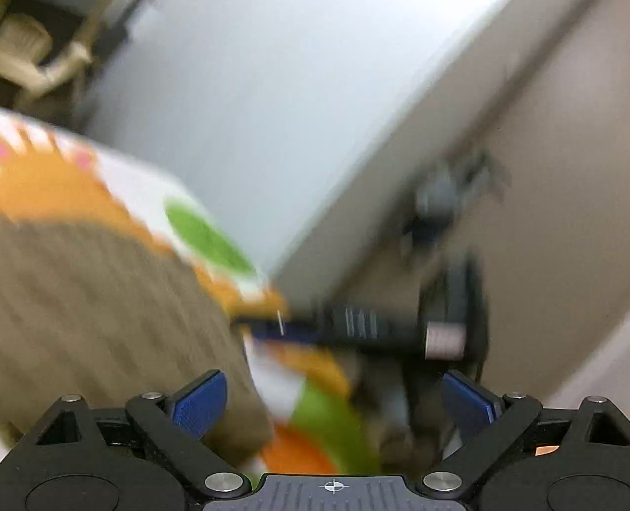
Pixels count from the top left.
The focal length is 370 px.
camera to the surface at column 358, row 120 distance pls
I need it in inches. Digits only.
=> 29.8
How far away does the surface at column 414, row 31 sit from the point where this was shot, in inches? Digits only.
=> 27.4
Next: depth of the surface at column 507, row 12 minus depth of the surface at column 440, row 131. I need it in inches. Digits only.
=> -10.4
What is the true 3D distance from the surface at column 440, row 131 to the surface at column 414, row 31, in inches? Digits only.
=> 12.0
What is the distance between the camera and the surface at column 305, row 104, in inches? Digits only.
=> 31.9
